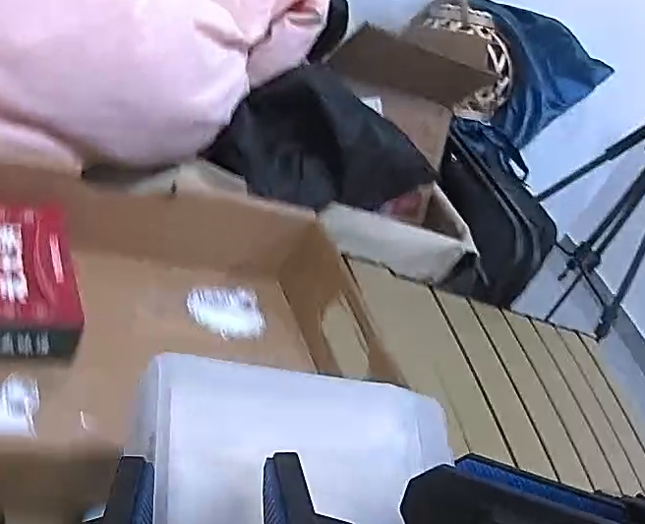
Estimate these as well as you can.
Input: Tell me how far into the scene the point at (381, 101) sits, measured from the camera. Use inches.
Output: 28.9 inches.
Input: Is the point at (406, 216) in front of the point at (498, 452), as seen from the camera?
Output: No.
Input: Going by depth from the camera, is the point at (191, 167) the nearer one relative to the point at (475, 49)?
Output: Yes.
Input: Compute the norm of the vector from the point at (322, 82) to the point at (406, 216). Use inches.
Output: 11.2 inches.
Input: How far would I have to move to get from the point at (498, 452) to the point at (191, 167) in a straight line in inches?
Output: 14.7 inches.
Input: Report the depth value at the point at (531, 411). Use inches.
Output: 22.7 inches.
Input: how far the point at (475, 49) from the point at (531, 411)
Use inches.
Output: 18.6 inches.
